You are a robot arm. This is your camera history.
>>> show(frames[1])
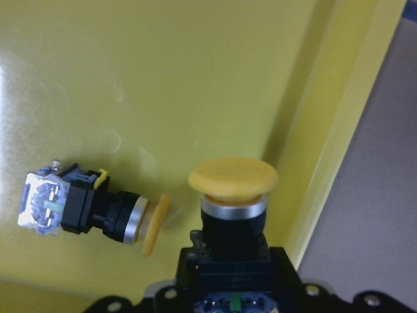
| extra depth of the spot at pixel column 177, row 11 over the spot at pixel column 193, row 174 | 0.023 meters |
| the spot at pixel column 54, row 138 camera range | 0.186 meters |
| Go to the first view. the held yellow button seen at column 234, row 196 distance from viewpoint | 0.134 meters |
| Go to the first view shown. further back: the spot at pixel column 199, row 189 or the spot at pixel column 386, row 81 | The spot at pixel column 386, row 81 |
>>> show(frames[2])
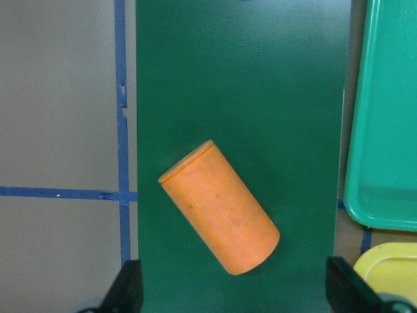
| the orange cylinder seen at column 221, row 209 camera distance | 0.188 meters |
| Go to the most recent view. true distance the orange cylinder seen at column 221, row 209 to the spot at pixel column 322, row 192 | 0.081 meters |
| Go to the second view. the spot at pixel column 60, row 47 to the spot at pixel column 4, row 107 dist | 0.084 meters |
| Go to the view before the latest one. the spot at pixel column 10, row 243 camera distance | 0.201 meters |
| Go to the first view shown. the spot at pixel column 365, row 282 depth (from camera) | 0.225 meters |
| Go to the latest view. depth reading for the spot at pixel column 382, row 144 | 0.280 meters |
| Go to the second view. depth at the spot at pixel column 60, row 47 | 0.289 meters |
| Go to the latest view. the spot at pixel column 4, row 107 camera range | 0.299 meters |
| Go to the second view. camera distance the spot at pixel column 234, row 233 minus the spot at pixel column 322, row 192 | -0.030 meters |
